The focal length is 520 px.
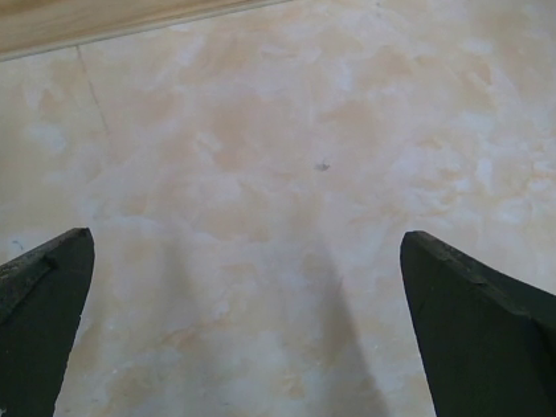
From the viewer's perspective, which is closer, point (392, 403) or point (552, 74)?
point (392, 403)

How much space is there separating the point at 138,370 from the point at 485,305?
0.142 meters

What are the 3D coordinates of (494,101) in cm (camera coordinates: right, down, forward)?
(10.8, -5.4, 25.8)

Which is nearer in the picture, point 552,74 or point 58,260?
point 58,260

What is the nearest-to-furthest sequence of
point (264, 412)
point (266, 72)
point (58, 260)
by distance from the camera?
1. point (58, 260)
2. point (264, 412)
3. point (266, 72)

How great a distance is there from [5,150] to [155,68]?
3.32 inches

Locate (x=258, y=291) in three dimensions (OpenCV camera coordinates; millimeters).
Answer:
(-8, 33, 212)

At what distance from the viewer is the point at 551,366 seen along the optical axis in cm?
7.5

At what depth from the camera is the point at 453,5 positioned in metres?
0.290

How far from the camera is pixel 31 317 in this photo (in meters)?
0.112

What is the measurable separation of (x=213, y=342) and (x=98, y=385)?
0.045 metres

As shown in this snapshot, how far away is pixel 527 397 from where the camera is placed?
8.2cm

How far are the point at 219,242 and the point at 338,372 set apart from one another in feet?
0.231

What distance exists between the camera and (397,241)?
0.223 metres

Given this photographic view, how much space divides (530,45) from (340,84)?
0.351ft

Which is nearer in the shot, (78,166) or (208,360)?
(208,360)

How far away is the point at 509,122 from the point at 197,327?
0.175m

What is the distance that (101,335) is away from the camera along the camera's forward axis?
0.202 metres

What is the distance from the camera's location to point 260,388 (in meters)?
0.194

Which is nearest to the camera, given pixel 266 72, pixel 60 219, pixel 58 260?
pixel 58 260

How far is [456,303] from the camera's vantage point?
110 millimetres

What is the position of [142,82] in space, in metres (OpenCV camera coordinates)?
(-0.070, -0.065, 0.263)

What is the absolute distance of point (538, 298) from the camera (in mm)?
95
